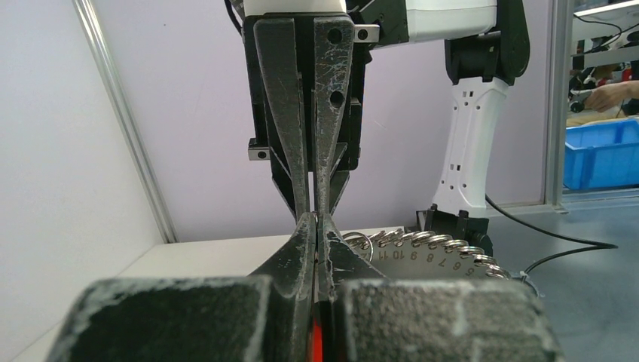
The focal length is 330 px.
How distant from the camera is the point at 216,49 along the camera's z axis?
77.5cm

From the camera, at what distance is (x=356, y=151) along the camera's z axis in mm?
224

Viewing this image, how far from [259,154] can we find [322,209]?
90 millimetres

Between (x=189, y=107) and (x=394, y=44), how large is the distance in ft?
2.22

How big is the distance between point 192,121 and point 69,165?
0.939 feet

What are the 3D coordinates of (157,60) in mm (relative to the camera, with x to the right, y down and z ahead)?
(-414, -308, 809)

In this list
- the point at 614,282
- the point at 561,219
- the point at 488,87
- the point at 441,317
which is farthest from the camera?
the point at 561,219

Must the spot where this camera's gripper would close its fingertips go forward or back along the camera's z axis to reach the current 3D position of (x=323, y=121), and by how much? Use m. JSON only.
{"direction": "forward", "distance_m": 0.023}

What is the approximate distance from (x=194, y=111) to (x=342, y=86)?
0.76 metres

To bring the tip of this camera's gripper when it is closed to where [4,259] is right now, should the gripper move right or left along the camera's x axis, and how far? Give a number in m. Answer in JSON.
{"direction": "left", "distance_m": 0.573}

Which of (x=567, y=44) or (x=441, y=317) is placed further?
(x=567, y=44)

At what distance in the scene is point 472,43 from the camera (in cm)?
43.0

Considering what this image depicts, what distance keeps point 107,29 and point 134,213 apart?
18.51 inches

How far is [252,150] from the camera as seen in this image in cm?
22.5

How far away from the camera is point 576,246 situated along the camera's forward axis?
1.926ft

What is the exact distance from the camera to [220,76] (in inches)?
31.37

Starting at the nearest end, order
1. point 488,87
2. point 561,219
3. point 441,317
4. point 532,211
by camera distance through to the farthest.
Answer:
point 441,317 → point 488,87 → point 561,219 → point 532,211

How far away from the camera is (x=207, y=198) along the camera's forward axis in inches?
36.32

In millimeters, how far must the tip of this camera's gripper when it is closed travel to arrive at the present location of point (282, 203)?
745

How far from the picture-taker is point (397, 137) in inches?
30.48

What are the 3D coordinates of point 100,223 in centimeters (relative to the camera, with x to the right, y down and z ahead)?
(-53.3, 9.6, 77.5)

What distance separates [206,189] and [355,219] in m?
0.42

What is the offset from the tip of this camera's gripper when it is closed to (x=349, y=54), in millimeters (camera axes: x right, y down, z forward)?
(17, -86, 24)

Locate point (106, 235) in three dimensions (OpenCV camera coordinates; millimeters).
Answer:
(-526, 127, 787)

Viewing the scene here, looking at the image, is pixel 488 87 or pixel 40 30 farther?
pixel 40 30

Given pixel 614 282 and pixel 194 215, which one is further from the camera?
pixel 194 215

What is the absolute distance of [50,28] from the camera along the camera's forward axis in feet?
2.28
